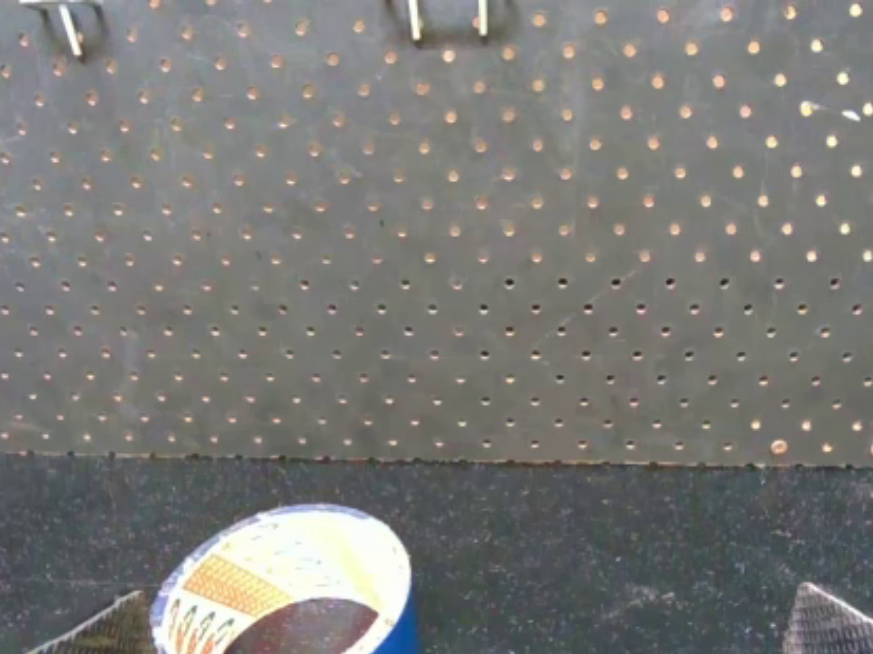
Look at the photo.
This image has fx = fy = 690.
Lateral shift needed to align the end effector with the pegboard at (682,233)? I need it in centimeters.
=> Right: 9.4 centimeters
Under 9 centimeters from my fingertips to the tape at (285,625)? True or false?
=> False
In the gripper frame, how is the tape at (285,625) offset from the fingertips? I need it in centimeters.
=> Left: 8.1 centimeters; down: 15.4 centimeters; forward: 13.5 centimeters
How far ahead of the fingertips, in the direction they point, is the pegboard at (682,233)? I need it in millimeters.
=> 247 millimeters
